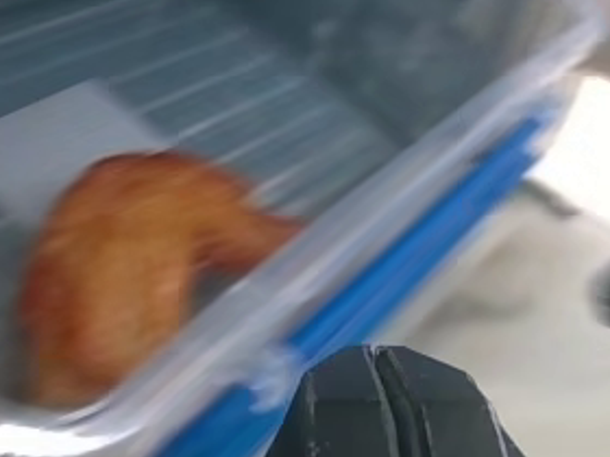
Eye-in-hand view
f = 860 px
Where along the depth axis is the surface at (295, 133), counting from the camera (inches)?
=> The camera is 11.9 inches from the surface at (295, 133).
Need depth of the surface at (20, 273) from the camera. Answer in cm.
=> Looks like 21.4 centimetres.
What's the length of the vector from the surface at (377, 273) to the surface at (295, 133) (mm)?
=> About 100 millimetres, straight-line.
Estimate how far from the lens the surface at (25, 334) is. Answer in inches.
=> It's about 8.0 inches away.
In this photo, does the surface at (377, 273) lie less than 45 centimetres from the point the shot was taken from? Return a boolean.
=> True
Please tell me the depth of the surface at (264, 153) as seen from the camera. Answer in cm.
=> Roughly 28.7 centimetres.
